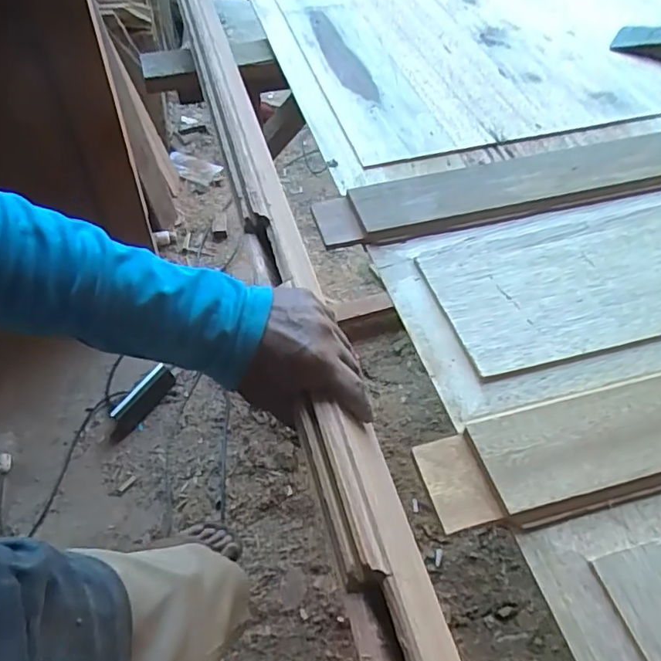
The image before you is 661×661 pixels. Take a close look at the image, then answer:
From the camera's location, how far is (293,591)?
1.211 m

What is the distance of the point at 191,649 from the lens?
0.579 metres

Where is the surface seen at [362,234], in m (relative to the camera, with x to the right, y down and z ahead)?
(0.037, -0.115, 0.666)

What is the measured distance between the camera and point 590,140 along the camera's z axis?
0.795m

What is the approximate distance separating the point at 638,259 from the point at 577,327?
138 mm

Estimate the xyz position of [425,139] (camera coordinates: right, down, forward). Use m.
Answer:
(0.130, -0.267, 0.778)

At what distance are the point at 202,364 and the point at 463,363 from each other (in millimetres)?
265

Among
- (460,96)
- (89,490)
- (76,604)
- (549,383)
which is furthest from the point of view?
(89,490)

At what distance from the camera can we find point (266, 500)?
52.34 inches

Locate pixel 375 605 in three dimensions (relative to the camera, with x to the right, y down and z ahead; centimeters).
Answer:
(2.7, 16.9, 36.5)

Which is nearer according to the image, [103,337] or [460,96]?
[103,337]

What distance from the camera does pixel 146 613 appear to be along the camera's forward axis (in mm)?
543

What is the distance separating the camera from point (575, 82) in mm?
884

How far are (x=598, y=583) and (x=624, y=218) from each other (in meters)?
0.437

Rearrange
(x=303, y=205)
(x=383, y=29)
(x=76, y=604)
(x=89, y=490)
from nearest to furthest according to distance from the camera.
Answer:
(x=76, y=604), (x=383, y=29), (x=89, y=490), (x=303, y=205)

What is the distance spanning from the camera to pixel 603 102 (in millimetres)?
858

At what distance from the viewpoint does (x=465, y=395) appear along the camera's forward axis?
0.542m

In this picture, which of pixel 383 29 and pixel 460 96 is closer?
pixel 460 96

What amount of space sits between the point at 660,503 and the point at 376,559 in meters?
0.272

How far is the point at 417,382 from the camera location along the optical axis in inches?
60.08

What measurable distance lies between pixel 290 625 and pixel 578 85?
3.669ft

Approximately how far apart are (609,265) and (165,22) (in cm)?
223.5
